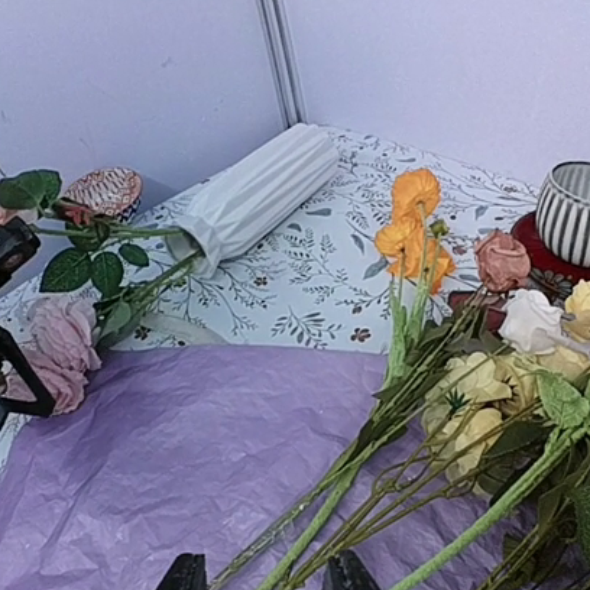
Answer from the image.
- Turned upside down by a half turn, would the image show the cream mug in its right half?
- No
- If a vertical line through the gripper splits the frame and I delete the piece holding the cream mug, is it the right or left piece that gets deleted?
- Right
